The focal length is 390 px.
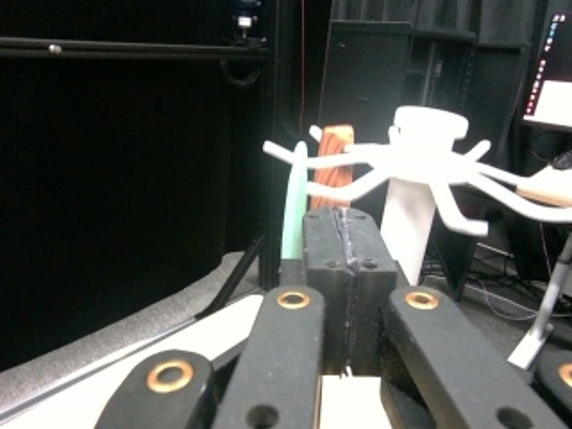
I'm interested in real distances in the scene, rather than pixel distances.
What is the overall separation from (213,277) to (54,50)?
1072 millimetres

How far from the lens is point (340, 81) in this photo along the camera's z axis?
60.34 inches

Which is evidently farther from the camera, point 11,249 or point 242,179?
point 242,179

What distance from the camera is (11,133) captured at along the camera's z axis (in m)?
1.00

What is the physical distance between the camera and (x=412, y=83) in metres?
1.90

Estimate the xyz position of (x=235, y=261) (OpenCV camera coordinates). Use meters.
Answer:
(-0.233, 0.218, 1.803)

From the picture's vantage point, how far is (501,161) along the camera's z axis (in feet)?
5.31

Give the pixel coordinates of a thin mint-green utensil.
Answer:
[294, 213]

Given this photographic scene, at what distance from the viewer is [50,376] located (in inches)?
48.91

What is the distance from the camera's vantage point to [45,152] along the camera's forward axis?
1.07 meters

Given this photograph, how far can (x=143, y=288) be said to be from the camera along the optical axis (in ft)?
4.82

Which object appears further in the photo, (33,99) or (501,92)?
(501,92)

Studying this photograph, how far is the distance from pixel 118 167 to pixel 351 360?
1283mm

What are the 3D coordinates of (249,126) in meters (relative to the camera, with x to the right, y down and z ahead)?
(-0.145, -0.353, 1.557)

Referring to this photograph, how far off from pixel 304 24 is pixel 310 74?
0.17 meters

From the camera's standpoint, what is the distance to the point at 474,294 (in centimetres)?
182.2

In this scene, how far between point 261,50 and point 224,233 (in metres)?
0.75

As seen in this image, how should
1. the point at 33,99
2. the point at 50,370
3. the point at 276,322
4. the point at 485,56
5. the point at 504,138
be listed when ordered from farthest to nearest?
the point at 485,56, the point at 504,138, the point at 50,370, the point at 33,99, the point at 276,322
